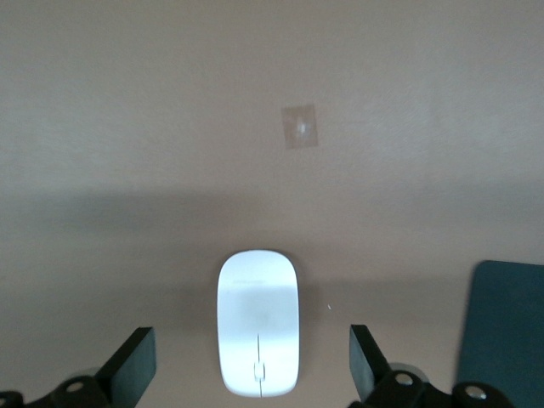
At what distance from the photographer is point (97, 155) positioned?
9.45 inches

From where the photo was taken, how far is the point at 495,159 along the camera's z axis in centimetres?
24.0

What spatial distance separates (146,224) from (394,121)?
19.7 cm

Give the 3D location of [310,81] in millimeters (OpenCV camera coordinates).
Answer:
(26, -90, 234)

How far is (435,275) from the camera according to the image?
0.818ft

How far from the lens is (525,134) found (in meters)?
0.24

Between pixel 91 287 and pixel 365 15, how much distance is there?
0.933 ft

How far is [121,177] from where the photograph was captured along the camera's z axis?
24.2 centimetres

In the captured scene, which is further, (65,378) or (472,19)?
(65,378)

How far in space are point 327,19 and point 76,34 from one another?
17.8 centimetres

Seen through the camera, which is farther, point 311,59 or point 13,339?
point 13,339

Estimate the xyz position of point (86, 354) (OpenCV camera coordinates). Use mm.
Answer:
(-148, 115, 257)

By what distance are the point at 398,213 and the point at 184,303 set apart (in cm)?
17.6

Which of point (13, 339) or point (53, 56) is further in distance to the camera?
point (13, 339)

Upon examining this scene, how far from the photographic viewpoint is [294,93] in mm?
235

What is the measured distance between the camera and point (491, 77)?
234 mm

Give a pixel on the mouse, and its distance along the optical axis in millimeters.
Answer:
[257, 322], 235 millimeters

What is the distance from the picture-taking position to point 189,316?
0.834 ft
